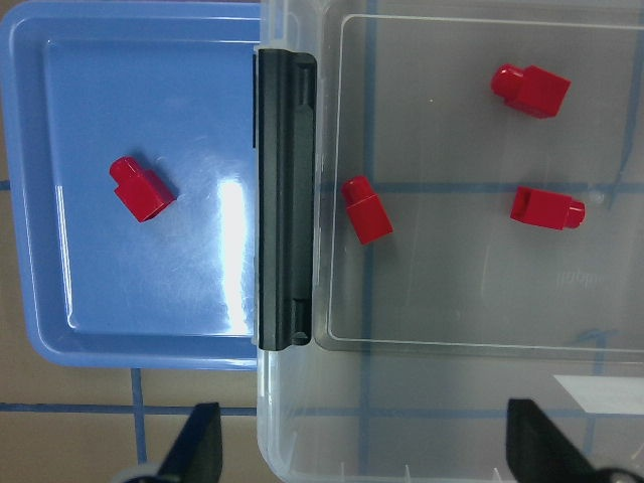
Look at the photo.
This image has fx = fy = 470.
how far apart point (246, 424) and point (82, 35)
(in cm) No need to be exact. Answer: around 41 centimetres
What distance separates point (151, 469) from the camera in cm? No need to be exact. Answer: around 51 centimetres
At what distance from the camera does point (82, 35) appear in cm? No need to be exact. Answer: around 42 centimetres
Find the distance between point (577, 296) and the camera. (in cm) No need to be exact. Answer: around 46 centimetres
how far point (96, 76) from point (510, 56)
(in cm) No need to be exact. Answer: around 38 centimetres
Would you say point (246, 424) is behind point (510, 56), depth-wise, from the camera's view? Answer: yes
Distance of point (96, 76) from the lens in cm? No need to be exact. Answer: around 43 centimetres
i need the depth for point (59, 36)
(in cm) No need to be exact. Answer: around 42 centimetres
